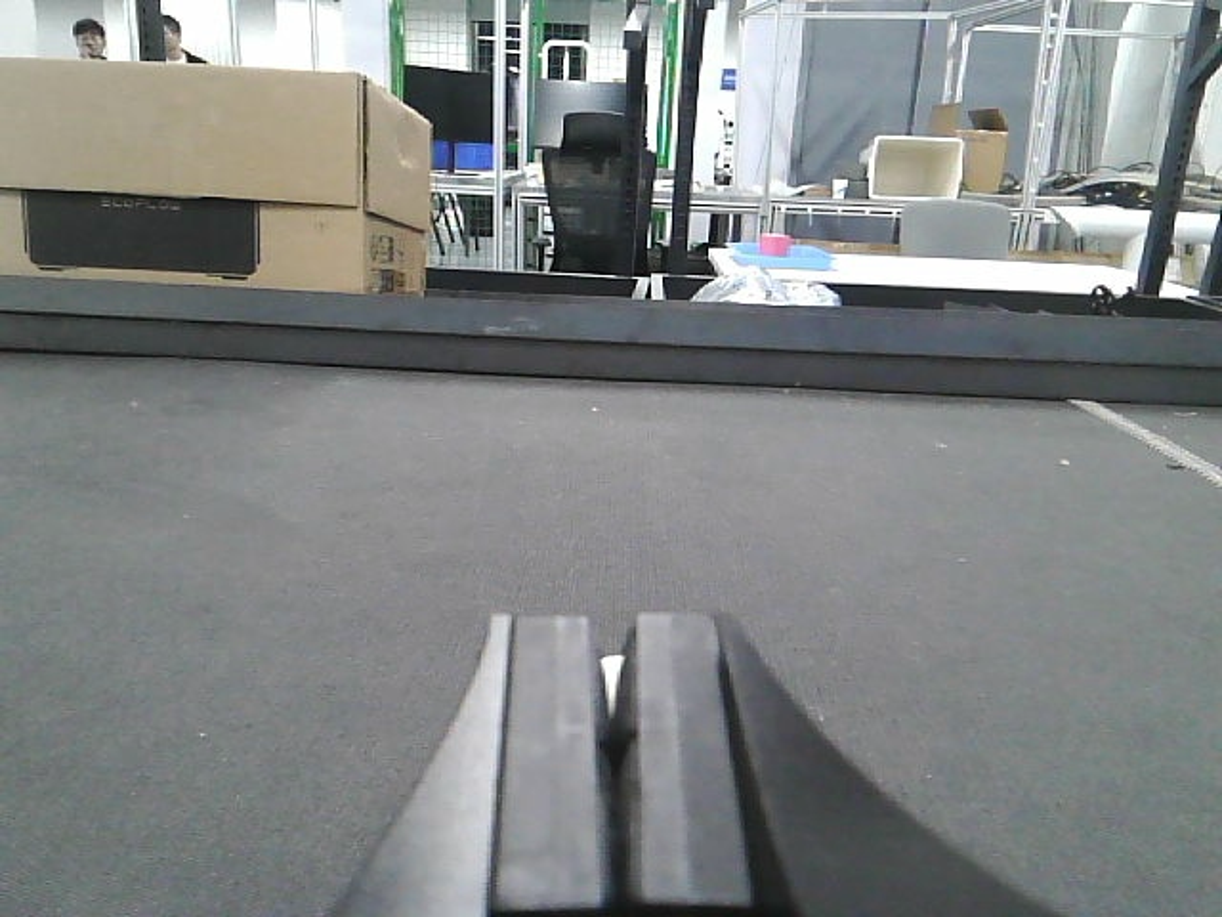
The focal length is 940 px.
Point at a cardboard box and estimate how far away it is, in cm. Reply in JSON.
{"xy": [281, 180], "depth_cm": 99.2}
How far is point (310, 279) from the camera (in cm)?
103.5
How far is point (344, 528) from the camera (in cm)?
61.0
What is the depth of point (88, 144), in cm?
98.9
